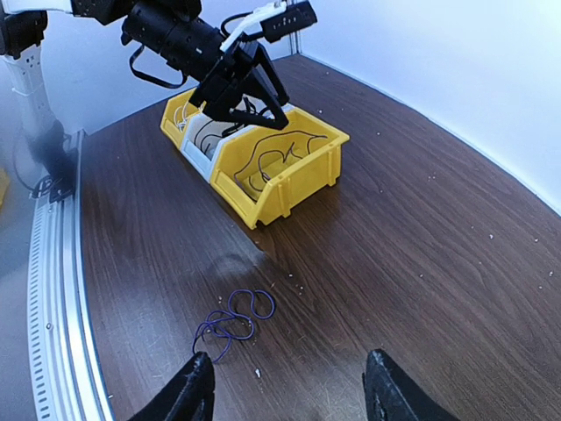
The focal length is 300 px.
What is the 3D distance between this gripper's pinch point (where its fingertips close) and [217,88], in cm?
24.9

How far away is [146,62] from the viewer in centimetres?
69.3

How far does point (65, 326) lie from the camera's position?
0.319 m

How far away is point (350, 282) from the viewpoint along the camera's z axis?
0.342 m

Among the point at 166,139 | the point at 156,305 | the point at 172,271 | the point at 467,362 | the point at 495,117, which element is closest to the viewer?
the point at 467,362

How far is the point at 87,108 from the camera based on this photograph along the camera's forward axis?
0.676 m

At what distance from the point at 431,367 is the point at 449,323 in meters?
0.058

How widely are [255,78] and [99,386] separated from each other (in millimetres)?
392

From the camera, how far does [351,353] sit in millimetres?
285

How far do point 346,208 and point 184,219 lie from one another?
0.793 ft

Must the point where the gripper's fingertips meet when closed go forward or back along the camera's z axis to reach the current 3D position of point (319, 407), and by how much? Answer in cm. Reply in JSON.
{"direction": "forward", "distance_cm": 15.7}

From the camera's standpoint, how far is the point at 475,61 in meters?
0.420

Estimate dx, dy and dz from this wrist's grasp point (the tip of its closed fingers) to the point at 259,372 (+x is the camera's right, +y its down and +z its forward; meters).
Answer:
(-0.028, 0.118, 0.188)

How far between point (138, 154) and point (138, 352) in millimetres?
417

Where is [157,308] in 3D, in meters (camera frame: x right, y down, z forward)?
(-0.161, 0.126, 0.339)

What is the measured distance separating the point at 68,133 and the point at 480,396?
1036 mm

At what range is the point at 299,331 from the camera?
308 millimetres

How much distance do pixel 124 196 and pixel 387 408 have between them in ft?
1.753

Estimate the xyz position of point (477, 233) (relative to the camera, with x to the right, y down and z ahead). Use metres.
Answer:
(0.274, 0.036, 0.362)

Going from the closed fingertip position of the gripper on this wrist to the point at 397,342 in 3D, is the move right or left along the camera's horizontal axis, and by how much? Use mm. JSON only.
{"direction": "right", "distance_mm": 121}

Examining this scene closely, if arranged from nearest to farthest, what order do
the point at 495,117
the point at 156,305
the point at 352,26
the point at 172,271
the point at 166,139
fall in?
the point at 156,305, the point at 172,271, the point at 495,117, the point at 166,139, the point at 352,26

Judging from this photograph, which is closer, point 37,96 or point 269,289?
point 269,289

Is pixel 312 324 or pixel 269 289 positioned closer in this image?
pixel 312 324

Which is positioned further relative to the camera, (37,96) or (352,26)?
(352,26)

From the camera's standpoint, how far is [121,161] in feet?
1.853

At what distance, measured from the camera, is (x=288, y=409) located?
0.824 ft

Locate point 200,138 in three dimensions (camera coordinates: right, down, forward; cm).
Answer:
(-15.2, -12.6, 50.9)
